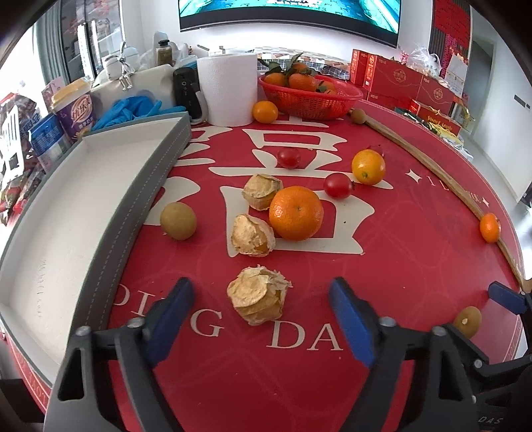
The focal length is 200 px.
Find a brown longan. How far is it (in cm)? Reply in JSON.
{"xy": [178, 221], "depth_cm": 12.4}
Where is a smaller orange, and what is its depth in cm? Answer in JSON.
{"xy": [368, 166], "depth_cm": 15.5}
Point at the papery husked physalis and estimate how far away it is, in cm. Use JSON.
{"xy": [258, 299], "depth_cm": 9.1}
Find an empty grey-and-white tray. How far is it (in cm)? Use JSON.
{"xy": [156, 173], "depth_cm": 16.0}
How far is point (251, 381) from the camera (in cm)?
8.5
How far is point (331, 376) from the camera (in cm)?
8.5
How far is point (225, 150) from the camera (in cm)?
20.9
